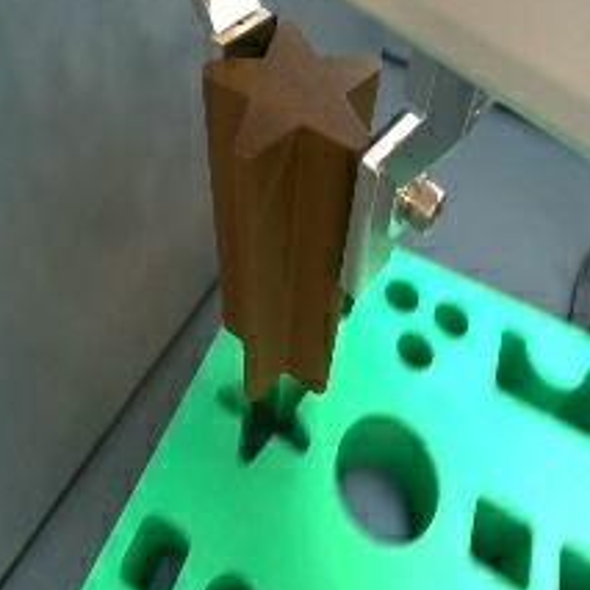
Operator: Point <56, 466> is how far from the camera? [m]
Robot: 0.254
Operator: Does point <502, 342> or the green block at pixel <477, 463> sit farther from the camera?
Robot: point <502, 342>
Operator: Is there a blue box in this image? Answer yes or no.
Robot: no
Operator: Estimate depth: point <333, 73>. [m]
Robot: 0.128
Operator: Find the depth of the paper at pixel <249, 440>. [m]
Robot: can't see any paper
